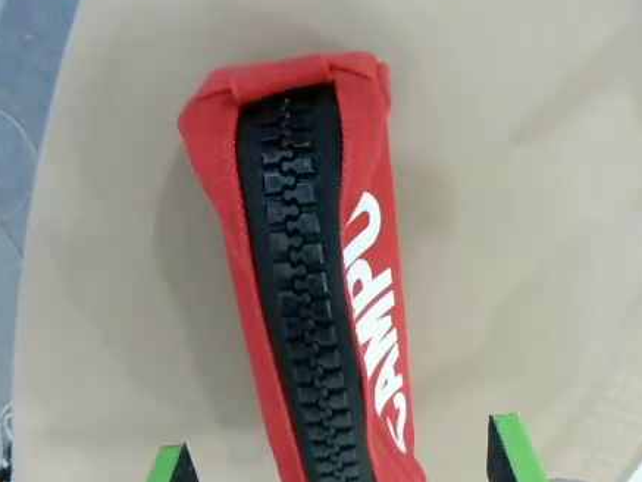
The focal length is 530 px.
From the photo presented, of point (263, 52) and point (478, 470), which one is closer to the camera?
point (263, 52)

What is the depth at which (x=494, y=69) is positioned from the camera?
0.751ft

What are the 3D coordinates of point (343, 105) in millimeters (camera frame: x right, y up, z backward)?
(6, 38, -146)

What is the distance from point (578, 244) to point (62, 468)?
33.3 centimetres

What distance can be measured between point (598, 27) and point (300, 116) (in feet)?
0.59

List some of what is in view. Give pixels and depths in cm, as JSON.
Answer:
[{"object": "pouch", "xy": [312, 299], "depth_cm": 13.9}]

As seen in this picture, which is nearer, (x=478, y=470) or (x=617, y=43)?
(x=617, y=43)

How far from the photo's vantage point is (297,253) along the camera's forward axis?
5.36 inches

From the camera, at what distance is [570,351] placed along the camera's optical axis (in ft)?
0.94

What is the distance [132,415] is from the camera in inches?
10.87

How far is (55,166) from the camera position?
22.6 cm

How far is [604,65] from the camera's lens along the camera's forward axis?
0.23 metres

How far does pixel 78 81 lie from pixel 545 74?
0.703 feet

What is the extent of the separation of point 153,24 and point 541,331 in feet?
0.83

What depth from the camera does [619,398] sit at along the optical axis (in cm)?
30.5

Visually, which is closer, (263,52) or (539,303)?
(263,52)

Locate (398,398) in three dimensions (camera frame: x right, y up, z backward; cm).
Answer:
(3.9, -7.7, -25.1)

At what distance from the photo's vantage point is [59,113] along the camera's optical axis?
0.22 m
